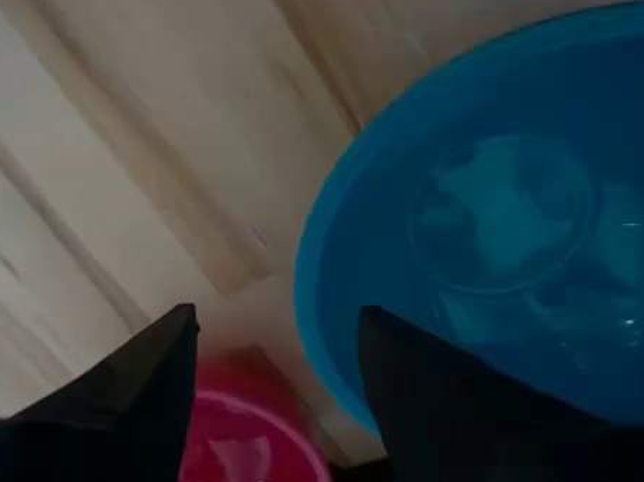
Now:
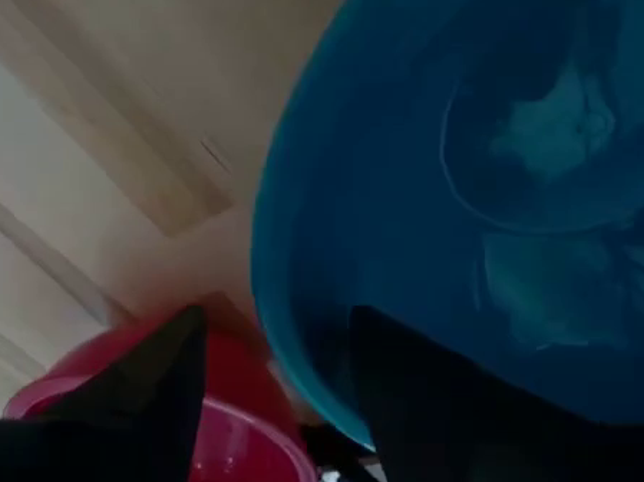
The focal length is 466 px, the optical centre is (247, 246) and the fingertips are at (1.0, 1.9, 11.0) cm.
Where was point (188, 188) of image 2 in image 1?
[239, 258]
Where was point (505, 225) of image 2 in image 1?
[455, 287]
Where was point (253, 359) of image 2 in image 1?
[284, 396]
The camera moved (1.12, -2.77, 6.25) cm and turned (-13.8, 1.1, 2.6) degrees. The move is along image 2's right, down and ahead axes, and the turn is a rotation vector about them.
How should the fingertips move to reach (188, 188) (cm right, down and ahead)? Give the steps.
Match in image 1: (239, 258)
Lens distortion: small
With the camera's turn undone = (239, 258) rotated by (13.8, -1.1, -2.6) degrees = (228, 145)
Shift in y = 145 - 188 = -43 px
Pixels from centre = 145 - 246 = -101 px
Depth = (focal length · move down - pixels from centre · move ahead) / shift = (466 · (-2.77) - (-101) · 6.25) / (-43) = (-1290.82 - (-631.25)) / (-43) = -659.57 / (-43) = 15.3 cm
Right of the camera = (x - centre x) · depth / focal length = (188 - 247) · 15.3 / 466 = -1.9 cm
Down from the camera = (y - centre y) · depth / focal length = (188 - 246) · 15.3 / 466 = -1.9 cm
From the fingertips = (right, down, depth) - fingertips = (-1.9, -1.9, 15.3) - (1.0, 1.9, 11.0) = (-2.9, -3.8, 4.3) cm
Between the fingers? no
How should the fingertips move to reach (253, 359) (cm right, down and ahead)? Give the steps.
Match in image 1: (284, 396)
Lens distortion: small
With the camera's turn undone = (284, 396) rotated by (13.8, -1.1, -2.6) degrees = (277, 277)
Shift in y = 277 - 359 = -82 px
Pixels from centre = 277 - 246 = 31 px
Depth = (focal length · move down - pixels from centre · move ahead) / shift = (466 · (-2.77) - 31 · 6.25) / (-82) = (-1290.82 - 193.75) / (-82) = -1484.57 / (-82) = 18.1 cm
Right of the camera = (x - centre x) · depth / focal length = (253 - 247) · 18.1 / 466 = 0.2 cm
Down from the camera = (y - centre y) · depth / focal length = (359 - 246) · 18.1 / 466 = 4.4 cm
From the fingertips = (right, down, depth) - fingertips = (0.2, 4.4, 18.1) - (1.0, 1.9, 11.0) = (-0.8, 2.5, 7.1) cm
Between the fingers? no
